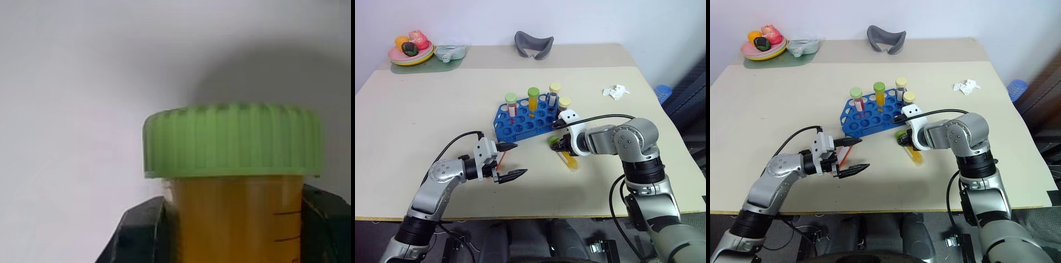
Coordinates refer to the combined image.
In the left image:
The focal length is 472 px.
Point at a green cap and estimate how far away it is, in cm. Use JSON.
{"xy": [234, 142], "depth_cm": 7.8}
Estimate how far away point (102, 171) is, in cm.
11.8
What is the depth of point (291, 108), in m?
0.081
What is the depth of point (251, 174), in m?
0.078
